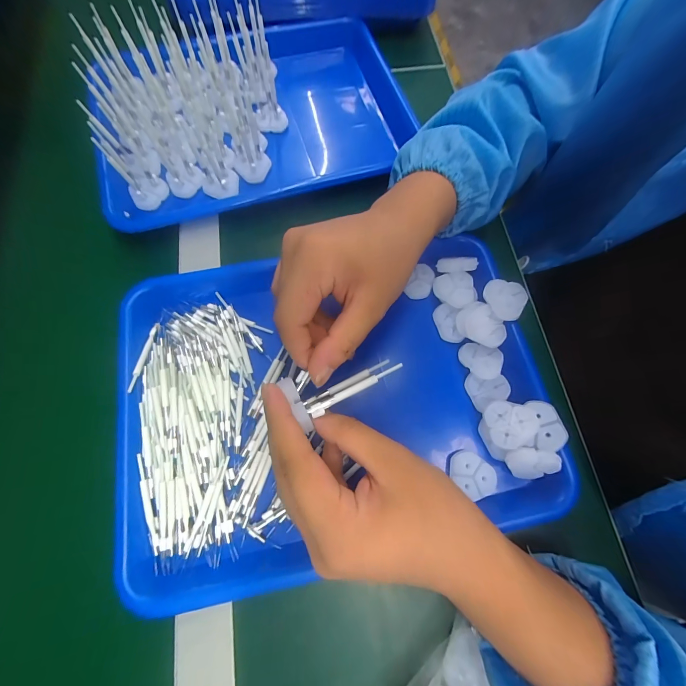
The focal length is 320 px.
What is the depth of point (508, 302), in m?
0.268
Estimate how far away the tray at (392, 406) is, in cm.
26.3
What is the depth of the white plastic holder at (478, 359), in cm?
27.4
